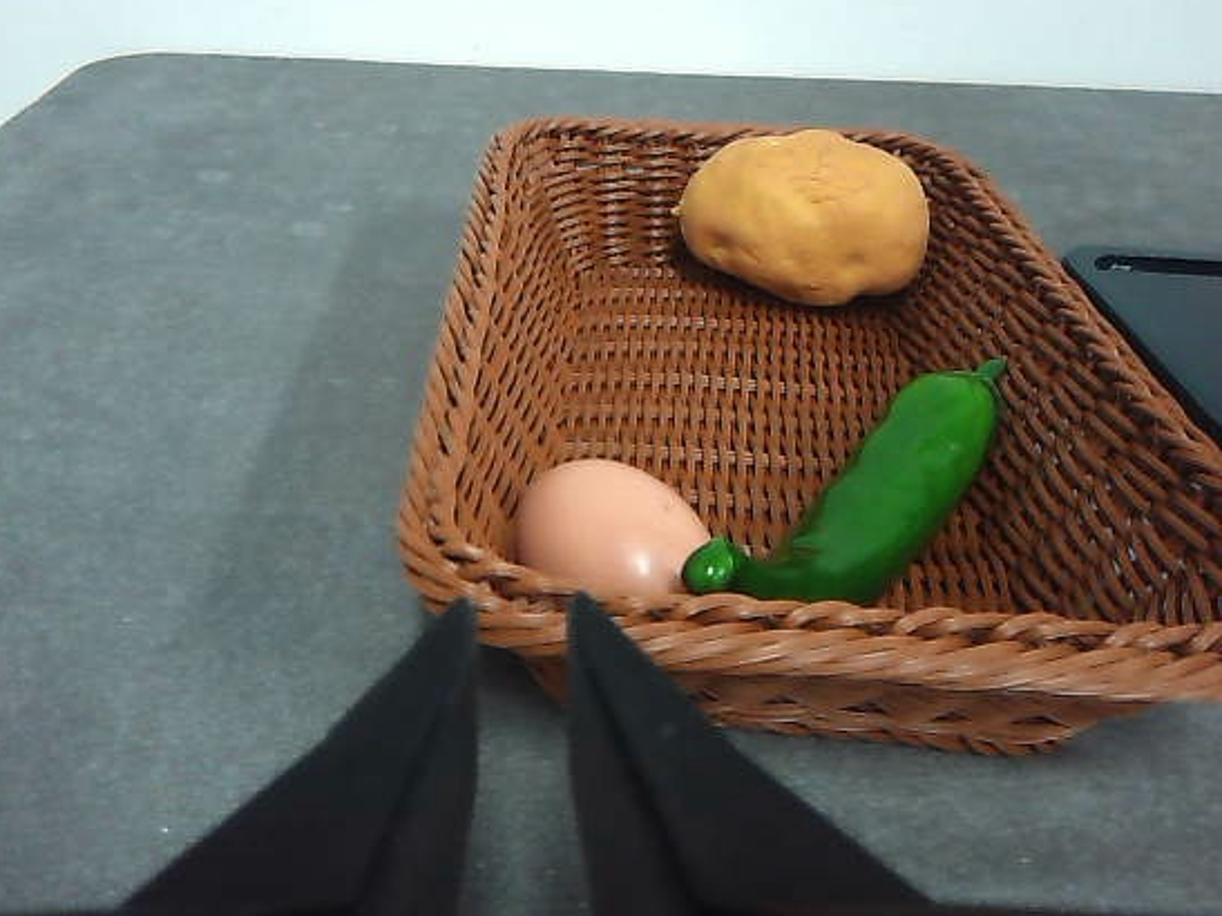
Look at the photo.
### In photo terms, if a rope tied to the orange-yellow rounded fruit located at x=803, y=215 is pulled leftwards, does the orange-yellow rounded fruit located at x=803, y=215 move toward the centre or away from the centre?
toward the centre

### Turn the image a quarter turn counterclockwise. Which of the green pepper located at x=876, y=494 or the orange-yellow rounded fruit located at x=803, y=215 would then be further left?
the orange-yellow rounded fruit

### In a Cartesian frame with y pointing up over the image, would subtracting the y of the green pepper located at x=876, y=494 from the y of the orange-yellow rounded fruit located at x=803, y=215 give a negative or positive number?
positive

### Scanning this image left to right, as in English, would you reach the orange-yellow rounded fruit located at x=803, y=215 after or before the centre?
after

